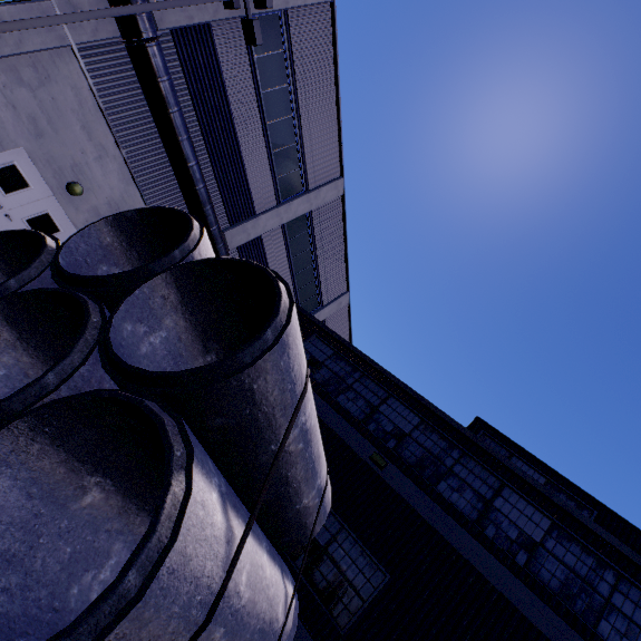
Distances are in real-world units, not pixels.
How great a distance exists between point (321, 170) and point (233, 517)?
17983 mm

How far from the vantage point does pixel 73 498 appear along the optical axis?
12.2ft

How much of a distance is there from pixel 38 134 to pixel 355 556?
14.7m

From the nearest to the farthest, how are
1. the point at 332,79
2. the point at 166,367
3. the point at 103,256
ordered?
the point at 166,367 → the point at 103,256 → the point at 332,79

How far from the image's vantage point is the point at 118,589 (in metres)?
2.07

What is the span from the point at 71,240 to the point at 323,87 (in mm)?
15048

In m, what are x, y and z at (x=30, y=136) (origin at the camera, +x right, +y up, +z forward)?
(-8.55, 5.41, 10.92)

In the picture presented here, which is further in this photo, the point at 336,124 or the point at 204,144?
the point at 336,124

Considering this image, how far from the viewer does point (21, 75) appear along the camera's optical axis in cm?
1023

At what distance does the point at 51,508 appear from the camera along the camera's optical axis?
11.6ft

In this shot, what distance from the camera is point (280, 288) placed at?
3953mm

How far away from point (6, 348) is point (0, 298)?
690 millimetres

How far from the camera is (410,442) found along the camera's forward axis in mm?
10169

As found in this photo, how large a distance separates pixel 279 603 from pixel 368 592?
3.89 meters

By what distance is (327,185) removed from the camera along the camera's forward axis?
62.5 ft

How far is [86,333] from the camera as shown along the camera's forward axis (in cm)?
373

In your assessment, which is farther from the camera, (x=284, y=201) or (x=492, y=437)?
(x=284, y=201)

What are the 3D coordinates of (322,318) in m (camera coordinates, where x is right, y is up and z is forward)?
(0.19, 0.11, 24.48)

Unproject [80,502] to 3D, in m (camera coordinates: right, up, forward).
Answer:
(-2.55, -1.94, 3.81)

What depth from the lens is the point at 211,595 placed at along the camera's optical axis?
114 inches

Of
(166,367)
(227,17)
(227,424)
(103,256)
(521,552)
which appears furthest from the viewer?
(227,17)

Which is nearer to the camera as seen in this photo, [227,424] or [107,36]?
[227,424]

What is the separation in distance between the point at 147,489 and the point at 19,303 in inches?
108
